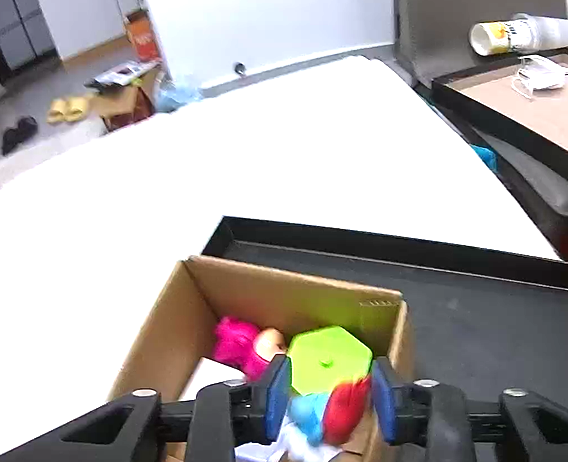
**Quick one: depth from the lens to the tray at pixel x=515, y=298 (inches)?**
12.1 in

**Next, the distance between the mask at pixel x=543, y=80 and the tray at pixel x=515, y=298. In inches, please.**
18.7 in

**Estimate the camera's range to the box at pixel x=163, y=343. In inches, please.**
10.2 in

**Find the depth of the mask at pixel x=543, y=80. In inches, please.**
22.4 in

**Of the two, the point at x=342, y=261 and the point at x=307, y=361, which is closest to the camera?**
the point at x=307, y=361

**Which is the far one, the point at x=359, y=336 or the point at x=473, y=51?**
the point at x=473, y=51

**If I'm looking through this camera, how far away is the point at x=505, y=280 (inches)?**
12.6 in

